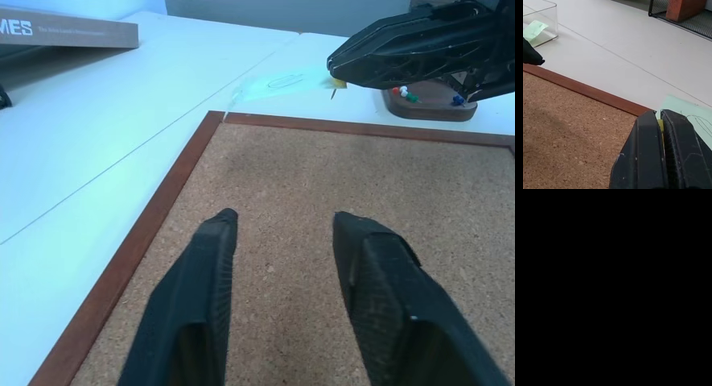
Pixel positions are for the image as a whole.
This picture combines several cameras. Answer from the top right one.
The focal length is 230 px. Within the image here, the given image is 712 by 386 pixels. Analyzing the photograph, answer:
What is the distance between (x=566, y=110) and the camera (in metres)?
0.242

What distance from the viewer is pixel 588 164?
0.191 metres

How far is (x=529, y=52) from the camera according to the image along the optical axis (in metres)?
0.178

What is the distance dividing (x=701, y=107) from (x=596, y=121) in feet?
0.432

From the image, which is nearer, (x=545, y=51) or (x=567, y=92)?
(x=567, y=92)

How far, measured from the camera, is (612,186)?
6.1 centimetres

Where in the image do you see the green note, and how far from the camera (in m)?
(707, 132), 0.228 m

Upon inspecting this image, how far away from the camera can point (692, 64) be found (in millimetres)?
360

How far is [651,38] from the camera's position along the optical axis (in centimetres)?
42.6

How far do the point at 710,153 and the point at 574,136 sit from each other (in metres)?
0.163

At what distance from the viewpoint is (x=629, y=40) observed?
40.7cm

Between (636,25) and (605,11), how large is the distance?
0.093 metres

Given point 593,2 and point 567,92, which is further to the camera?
point 593,2

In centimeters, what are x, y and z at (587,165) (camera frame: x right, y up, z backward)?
(-2.5, -5.9, -19.0)

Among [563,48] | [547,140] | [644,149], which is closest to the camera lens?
[644,149]

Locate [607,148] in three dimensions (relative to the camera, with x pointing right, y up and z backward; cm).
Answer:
(-0.9, -4.8, -20.6)

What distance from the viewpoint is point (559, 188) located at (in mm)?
172

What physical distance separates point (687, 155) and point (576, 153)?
14.9cm
